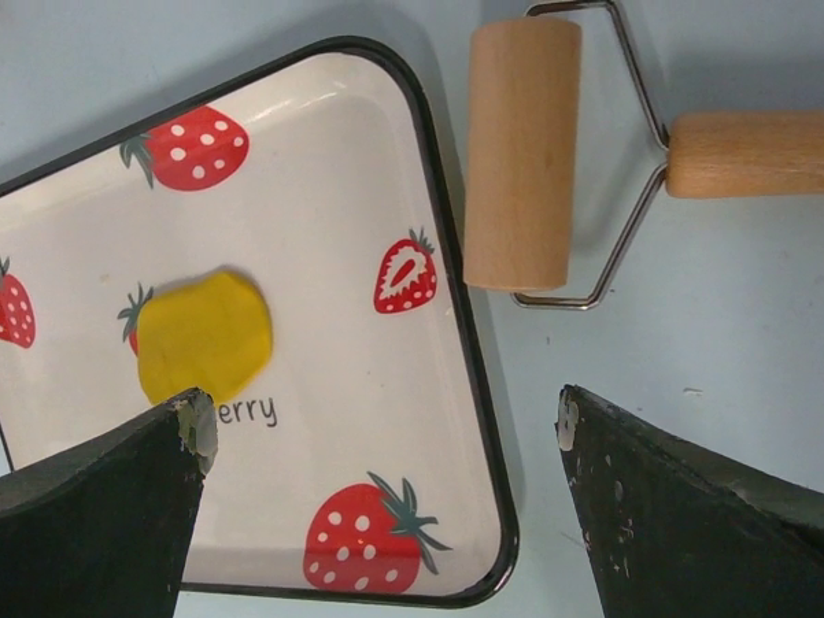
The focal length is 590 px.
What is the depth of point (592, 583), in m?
0.264
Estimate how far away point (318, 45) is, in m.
0.256
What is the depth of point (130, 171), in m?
0.329
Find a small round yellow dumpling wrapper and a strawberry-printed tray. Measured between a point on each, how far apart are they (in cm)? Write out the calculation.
Small round yellow dumpling wrapper: at (204, 322), depth ≈ 32.3 cm
Strawberry-printed tray: at (221, 256), depth ≈ 31.5 cm
Difference in the image plane ≈ 3.7 cm
Depth difference = 32.3 − 31.5 = 0.8 cm
Straight-line distance = √(difference in the image plane² + depth difference²) = √(3.7² + 0.8²) = 3.8 cm
